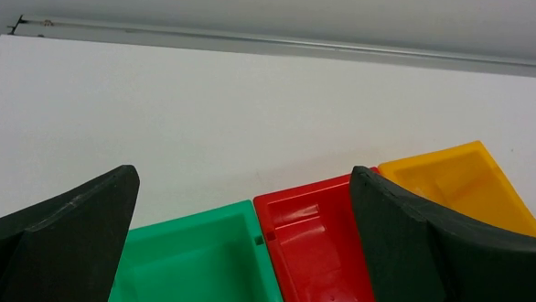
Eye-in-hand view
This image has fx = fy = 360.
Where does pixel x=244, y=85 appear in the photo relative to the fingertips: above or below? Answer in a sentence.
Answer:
Pixel x=244, y=85 appears above the fingertips in the photo.
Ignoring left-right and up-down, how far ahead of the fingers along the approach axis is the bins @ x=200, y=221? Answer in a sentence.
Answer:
Measured along the approach axis, the fingertips are short of the bins @ x=200, y=221 by 41 millimeters.
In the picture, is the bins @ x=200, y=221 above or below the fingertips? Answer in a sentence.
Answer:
The bins @ x=200, y=221 appears below the fingertips in the picture.
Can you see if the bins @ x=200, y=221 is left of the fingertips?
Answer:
Yes.
